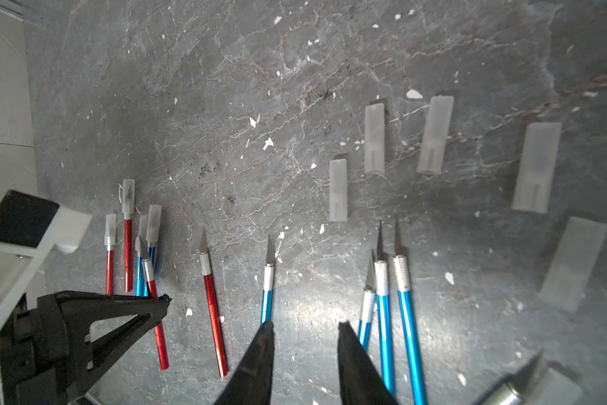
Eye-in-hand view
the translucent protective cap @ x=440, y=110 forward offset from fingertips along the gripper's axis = 73 mm
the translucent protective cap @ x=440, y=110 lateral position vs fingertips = right by 73 mm
